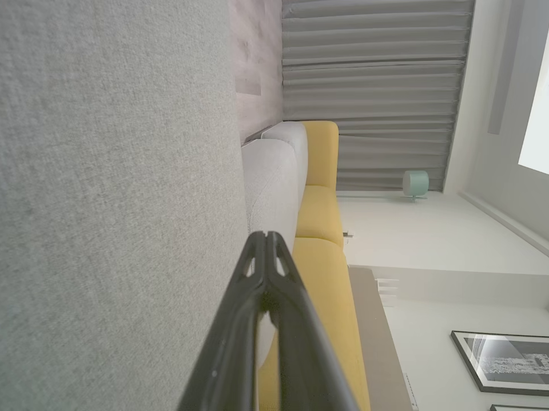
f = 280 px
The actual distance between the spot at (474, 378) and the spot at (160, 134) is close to 193.4 cm.
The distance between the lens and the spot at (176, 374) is 21.7 cm.
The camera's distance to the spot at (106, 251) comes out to 14.8 cm.
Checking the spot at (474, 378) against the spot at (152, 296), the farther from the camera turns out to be the spot at (474, 378).
